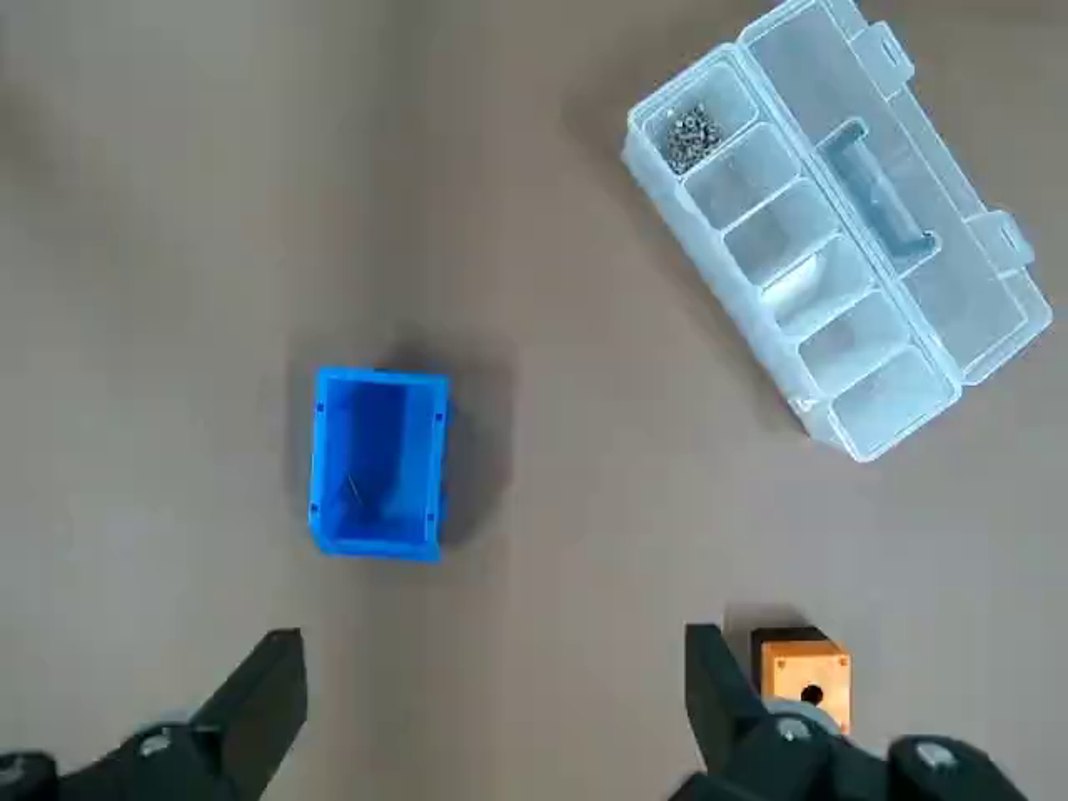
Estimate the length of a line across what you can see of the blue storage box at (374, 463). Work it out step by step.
Physical span ≈ 11.1 cm
Edges: (312, 460), (441, 467)
Span in pixels = sqrt((441 - 312)^2 + (467 - 460)^2) = 129 px
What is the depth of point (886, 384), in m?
0.586
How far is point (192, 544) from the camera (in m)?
0.641
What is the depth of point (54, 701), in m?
0.649
